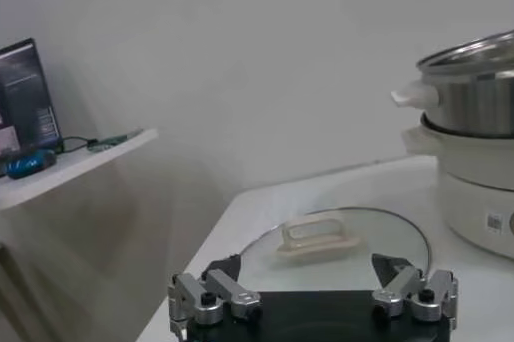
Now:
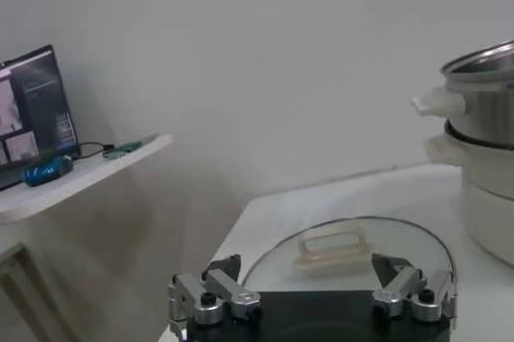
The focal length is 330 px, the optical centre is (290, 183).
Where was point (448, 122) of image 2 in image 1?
[424, 115]
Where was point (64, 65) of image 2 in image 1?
[46, 59]
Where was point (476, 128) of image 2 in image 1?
[449, 118]
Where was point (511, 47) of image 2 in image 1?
[482, 45]
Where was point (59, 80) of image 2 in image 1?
[41, 74]
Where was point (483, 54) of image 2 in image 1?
[457, 51]
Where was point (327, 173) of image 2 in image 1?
[311, 167]
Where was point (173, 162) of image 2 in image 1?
[158, 157]
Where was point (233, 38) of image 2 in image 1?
[218, 33]
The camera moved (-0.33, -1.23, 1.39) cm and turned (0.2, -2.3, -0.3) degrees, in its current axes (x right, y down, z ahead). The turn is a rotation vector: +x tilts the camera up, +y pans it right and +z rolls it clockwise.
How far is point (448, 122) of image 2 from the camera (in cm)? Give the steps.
In image 1: (424, 115)
Lens distortion: small
With the camera's turn undone = (424, 115) rotated by (-0.2, 2.3, 0.3) degrees = (440, 116)
Disparity in x = 440 - 448 = -8 px, too small to triangulate
Depth: about 41.5 cm
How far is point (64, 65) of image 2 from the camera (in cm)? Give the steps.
In image 1: (46, 59)
Lens distortion: small
With the camera's turn undone = (46, 59) rotated by (-0.2, 2.3, 0.3) degrees = (67, 63)
Disparity in x = 67 - 64 = 3 px, too small to triangulate
Depth: about 79.9 cm
